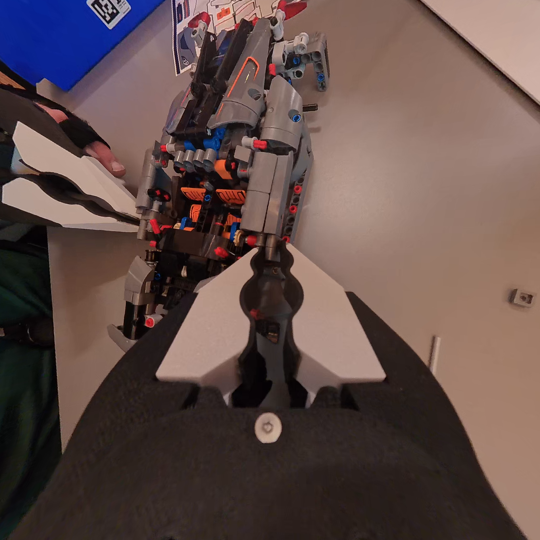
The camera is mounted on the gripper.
When the sticker sheet near <223, 5> and the model near <234, 144> are compared by camera distance, the farther is the sticker sheet.
Between the blue bin near <57, 35> and the point at <292, 295>, the one lying at greater depth is the blue bin near <57, 35>.
The distance of the model near <234, 144> from the blue bin near <57, 35> is about 360 millimeters.
The point at <278, 52> and the sticker sheet near <223, 5> are 186 millimeters apart.
